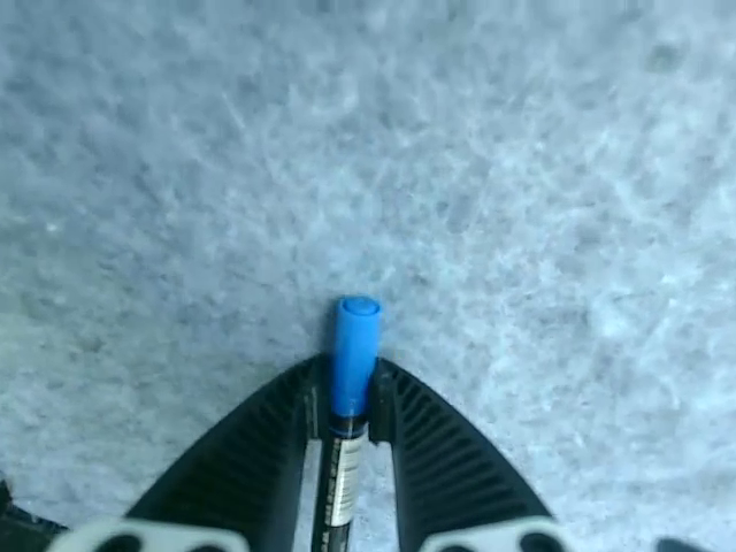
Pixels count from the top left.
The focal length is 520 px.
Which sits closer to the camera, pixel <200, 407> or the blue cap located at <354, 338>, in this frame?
the blue cap located at <354, 338>

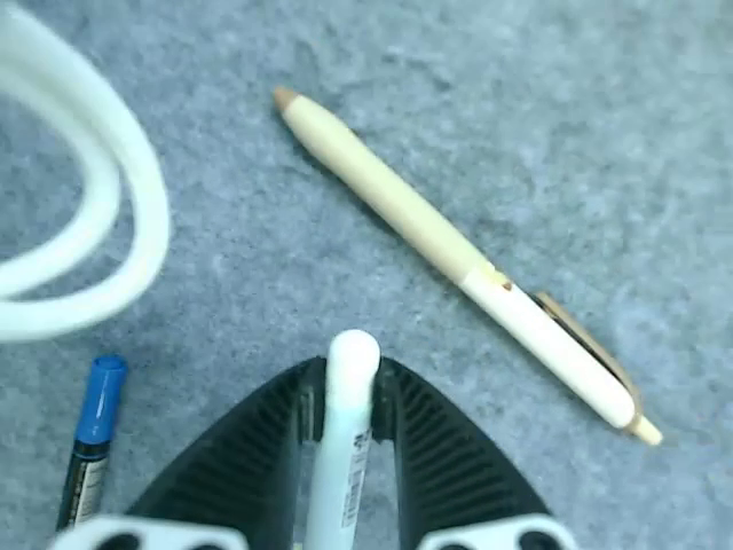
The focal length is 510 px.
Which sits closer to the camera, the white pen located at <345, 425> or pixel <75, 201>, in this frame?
the white pen located at <345, 425>

